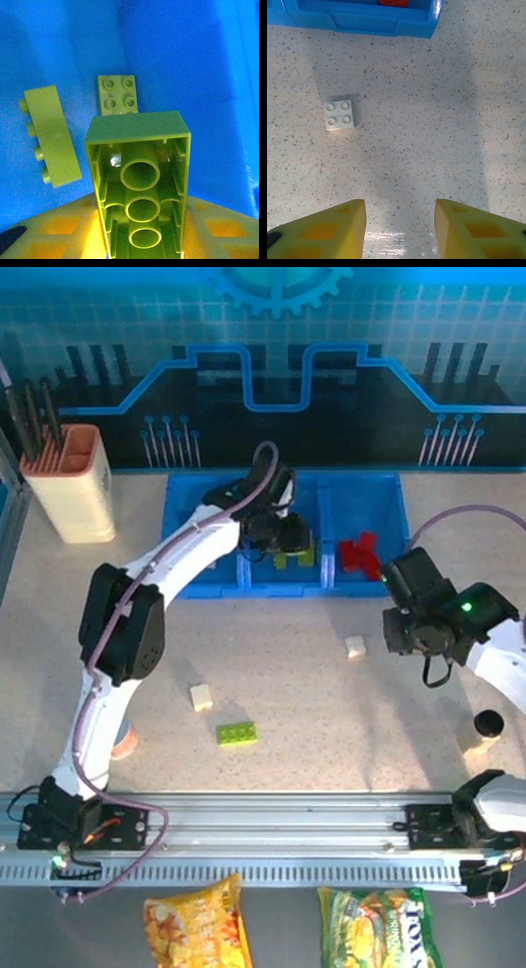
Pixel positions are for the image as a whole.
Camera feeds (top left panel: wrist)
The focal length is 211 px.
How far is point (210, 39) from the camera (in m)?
0.096
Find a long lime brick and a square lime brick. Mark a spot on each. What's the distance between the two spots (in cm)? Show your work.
Long lime brick: at (52, 135), depth ≈ 13.6 cm
Square lime brick: at (117, 95), depth ≈ 17.4 cm
Offset in the image plane ≈ 5.0 cm
Depth offset = 17.4 - 13.6 = 3.8 cm
Total distance = √(offset in the image plane² + depth offset²) = √(5.0² + 3.8²) = 6.3 cm
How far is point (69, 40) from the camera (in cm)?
16.6
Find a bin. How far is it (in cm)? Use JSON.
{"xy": [184, 60], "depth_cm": 11.7}
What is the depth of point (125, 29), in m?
0.174
